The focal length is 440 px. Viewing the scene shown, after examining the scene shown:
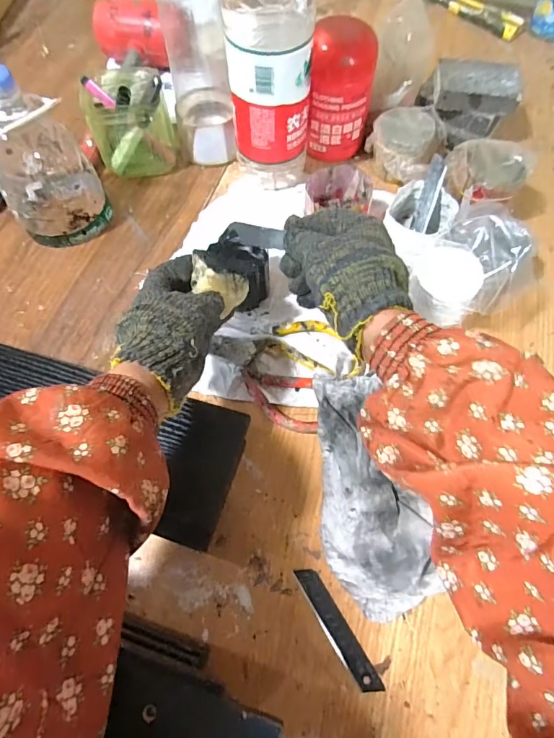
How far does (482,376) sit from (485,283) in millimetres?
206

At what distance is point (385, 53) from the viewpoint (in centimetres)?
51.5

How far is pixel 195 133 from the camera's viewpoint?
0.541 metres

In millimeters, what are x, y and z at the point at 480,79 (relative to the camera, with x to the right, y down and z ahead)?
(256, -364, 540)

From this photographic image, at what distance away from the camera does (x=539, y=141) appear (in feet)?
1.968

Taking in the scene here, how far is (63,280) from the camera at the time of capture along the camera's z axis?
19.68 inches

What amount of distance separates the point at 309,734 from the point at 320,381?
0.877ft

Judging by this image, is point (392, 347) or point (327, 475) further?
point (327, 475)

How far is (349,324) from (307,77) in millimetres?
313

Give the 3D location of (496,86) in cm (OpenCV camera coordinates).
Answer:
(27.3, -35.1, 53.3)

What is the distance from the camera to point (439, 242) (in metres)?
0.420

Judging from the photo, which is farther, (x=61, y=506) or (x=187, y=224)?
(x=187, y=224)

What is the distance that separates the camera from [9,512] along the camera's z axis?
183mm

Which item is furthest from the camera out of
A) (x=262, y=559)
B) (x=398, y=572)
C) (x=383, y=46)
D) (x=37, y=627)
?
(x=383, y=46)

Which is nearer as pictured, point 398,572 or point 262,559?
point 398,572

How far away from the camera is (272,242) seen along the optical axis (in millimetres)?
373

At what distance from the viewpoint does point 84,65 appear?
68.2cm

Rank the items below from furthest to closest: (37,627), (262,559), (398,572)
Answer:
(262,559) → (398,572) → (37,627)

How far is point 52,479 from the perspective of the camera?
8.10 inches

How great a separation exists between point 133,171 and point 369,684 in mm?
605

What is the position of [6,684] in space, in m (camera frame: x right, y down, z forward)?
(-0.098, 0.114, 0.161)

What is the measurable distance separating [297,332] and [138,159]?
31.9cm

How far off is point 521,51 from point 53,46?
766 mm
